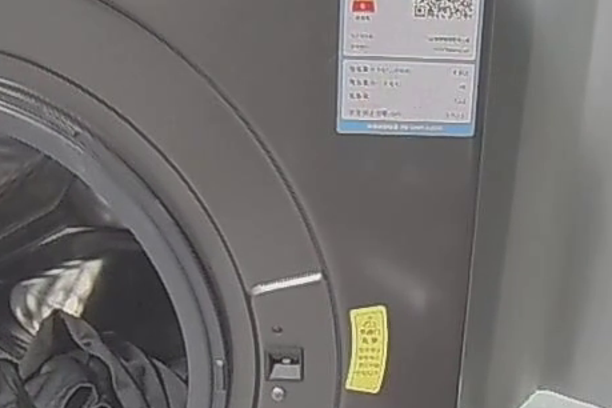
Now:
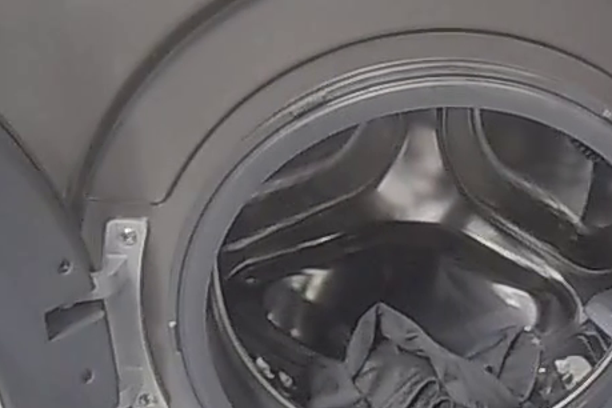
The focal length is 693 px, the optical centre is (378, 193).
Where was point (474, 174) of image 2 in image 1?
hidden
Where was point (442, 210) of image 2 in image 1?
hidden
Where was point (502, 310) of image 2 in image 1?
hidden
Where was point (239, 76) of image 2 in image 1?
out of view
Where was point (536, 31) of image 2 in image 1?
out of view
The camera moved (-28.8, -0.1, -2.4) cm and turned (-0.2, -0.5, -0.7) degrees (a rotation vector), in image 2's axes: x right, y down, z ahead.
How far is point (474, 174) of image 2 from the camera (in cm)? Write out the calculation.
In image 1: hidden, so can't triangulate
Depth by eye ≈ 66.8 cm
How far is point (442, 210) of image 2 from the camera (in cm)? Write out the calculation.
In image 1: hidden, so can't triangulate
Depth by eye ≈ 68.9 cm
